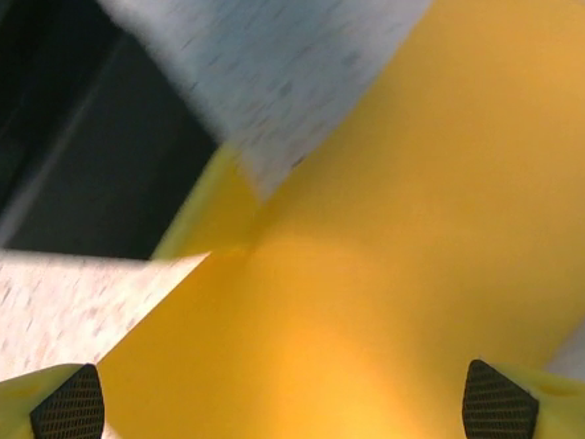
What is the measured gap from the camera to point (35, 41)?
10.6 centimetres

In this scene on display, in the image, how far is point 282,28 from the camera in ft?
0.655

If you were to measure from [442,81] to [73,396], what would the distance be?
143 mm

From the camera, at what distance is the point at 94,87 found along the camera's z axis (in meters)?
0.106

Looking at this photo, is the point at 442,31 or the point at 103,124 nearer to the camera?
the point at 103,124

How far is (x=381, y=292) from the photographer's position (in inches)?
6.60

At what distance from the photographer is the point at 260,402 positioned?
177 millimetres

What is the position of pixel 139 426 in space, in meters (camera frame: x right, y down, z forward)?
(-0.056, 0.076, 0.191)

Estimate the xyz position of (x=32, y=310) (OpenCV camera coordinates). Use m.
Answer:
(-0.115, 0.040, 0.227)

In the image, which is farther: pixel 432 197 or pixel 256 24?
pixel 256 24

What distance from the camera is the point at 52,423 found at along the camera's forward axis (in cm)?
7.6

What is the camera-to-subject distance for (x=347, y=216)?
0.579 ft

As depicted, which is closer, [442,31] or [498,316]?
[498,316]

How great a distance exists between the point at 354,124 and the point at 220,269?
71 millimetres

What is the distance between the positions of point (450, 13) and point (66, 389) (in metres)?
0.161

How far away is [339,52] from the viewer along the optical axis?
18.8 cm

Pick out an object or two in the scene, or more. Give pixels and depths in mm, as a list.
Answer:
- sheet [445,179]: 166 mm
